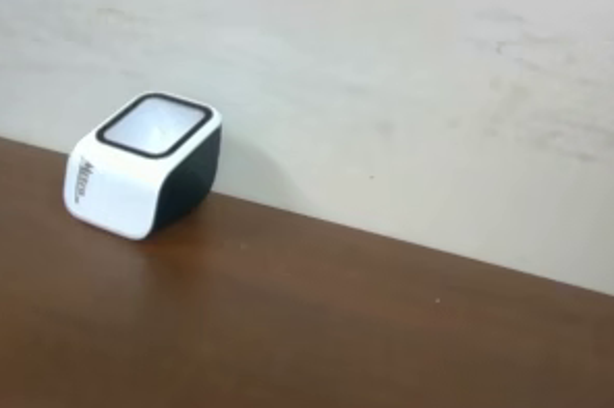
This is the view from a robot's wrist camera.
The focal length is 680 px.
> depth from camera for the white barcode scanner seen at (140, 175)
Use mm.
526 mm, roughly.
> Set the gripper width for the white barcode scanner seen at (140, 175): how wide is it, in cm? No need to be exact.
12 cm, roughly.
